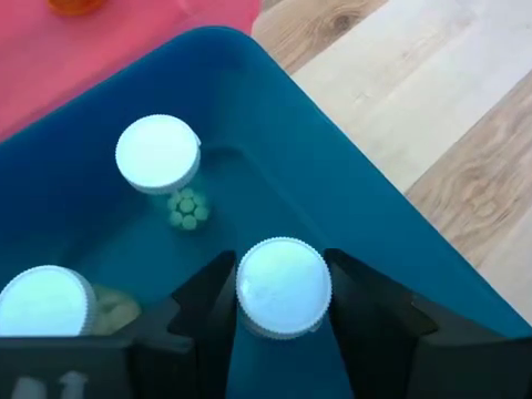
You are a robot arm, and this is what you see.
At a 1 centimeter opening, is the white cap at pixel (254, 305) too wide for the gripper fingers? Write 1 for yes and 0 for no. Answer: 1
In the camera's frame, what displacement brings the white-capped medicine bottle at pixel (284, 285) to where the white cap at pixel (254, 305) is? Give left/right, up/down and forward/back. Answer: 0.7 centimeters left, 0.4 centimeters down, 0.2 centimeters back
